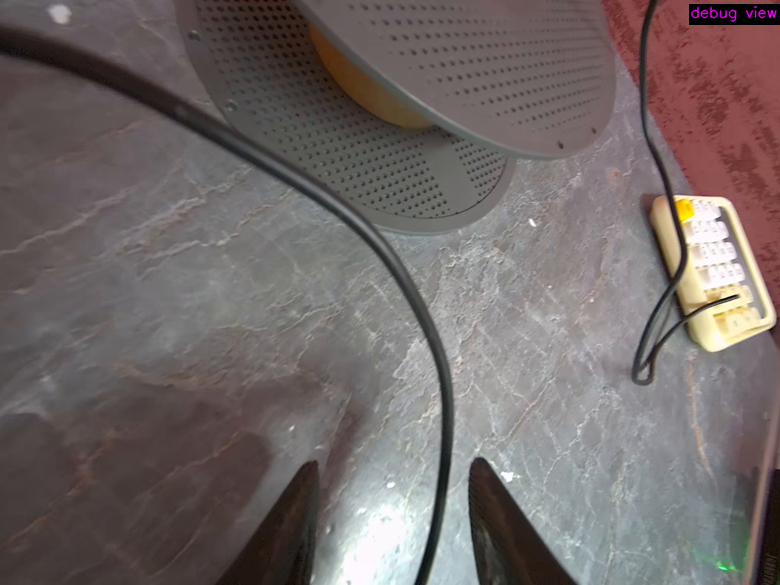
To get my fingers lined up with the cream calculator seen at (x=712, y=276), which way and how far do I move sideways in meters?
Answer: Right by 0.259 metres.
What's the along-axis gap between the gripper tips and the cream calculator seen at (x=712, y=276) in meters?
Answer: 0.176 metres.
